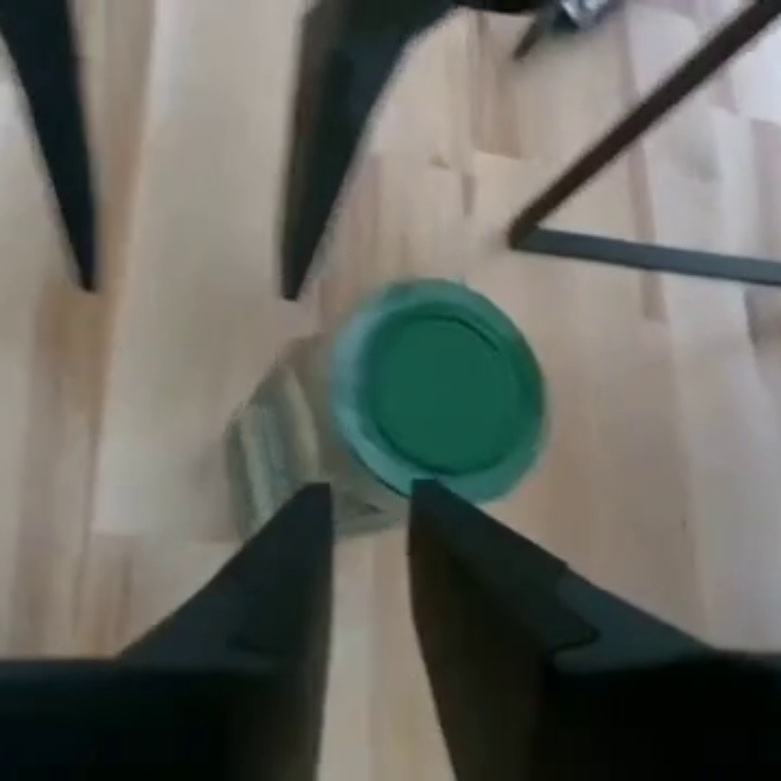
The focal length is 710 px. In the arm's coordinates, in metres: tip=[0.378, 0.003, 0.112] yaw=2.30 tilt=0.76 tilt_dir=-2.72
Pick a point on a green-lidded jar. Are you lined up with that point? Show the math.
Green-lidded jar: pixel (402, 400)
Going straight down, the gripper lands at: (231, 583)
Gap right in the image ≈ 0.009 m
Gap up in the image ≈ 0.022 m
Image right, in the arm's axes = (cos(yaw), sin(yaw)) = (cos(2.30), sin(2.30)) = (-0.666, 0.746)
Image up, in the arm's axes = (-sin(yaw), cos(yaw)) = (-0.746, -0.666)
Move = gap right × image right + gap up × image up = 0.009 × (-0.666, 0.746) + 0.022 × (-0.746, -0.666) = (-0.022, -0.008) m
New position = tip + move = (0.378, 0.003) + (-0.022, -0.008) = (0.356, -0.005) m
Distance to move = √((-0.022)² + (-0.008)²) = 0.023 m
Lined up (within 0.02 m)? 0.023 ≥ 0.02, so no
